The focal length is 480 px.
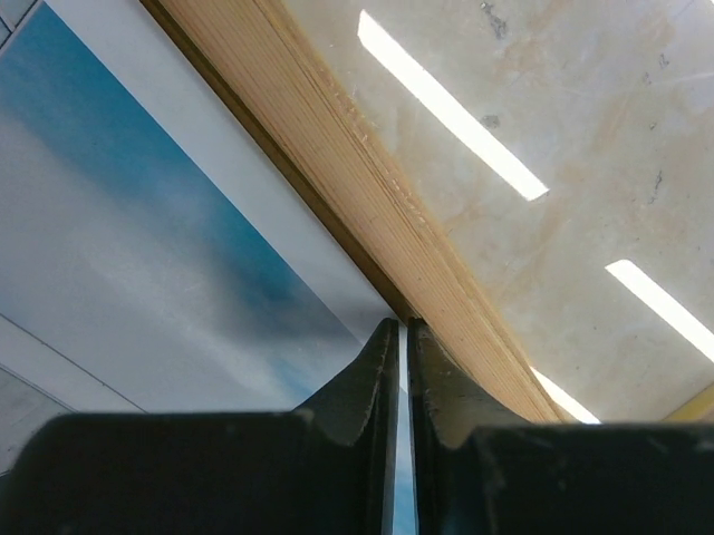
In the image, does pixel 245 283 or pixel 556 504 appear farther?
pixel 245 283

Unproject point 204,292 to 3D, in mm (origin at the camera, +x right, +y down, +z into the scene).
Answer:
(-41, 7, 136)

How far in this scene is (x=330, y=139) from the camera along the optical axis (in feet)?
0.405

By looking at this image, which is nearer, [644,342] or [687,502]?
[687,502]

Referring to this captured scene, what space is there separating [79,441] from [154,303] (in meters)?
0.106

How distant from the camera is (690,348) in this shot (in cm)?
19.4

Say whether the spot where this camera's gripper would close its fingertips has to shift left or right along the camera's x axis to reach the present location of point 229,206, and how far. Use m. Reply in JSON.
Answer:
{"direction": "left", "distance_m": 0.047}

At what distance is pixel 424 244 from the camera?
141 mm

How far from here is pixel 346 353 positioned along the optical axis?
15.6 centimetres

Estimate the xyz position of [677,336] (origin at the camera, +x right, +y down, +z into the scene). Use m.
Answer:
(0.135, 0.029, 0.189)

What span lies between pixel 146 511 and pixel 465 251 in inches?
5.14

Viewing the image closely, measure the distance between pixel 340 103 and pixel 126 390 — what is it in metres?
0.101

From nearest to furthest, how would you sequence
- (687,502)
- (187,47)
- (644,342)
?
(687,502)
(187,47)
(644,342)

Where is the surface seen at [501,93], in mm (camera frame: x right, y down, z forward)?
(41, -49, 132)

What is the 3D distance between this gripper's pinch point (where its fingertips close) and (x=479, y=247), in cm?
3.6

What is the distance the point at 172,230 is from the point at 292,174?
34 mm

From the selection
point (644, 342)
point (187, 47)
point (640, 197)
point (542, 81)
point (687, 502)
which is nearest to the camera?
point (687, 502)

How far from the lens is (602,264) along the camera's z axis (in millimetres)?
165

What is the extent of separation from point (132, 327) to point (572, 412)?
0.554ft

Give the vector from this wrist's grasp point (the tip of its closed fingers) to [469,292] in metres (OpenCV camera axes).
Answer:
(0.022, -0.011, 0.004)

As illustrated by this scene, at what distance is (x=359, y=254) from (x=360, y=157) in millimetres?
28

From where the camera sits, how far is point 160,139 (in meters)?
0.117

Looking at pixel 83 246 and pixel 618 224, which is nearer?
pixel 83 246

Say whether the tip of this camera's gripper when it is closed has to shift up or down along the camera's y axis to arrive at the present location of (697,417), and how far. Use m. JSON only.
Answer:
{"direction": "down", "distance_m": 0.051}

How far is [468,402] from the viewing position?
0.081m

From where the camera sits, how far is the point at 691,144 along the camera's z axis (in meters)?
0.151

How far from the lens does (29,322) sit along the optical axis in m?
0.130
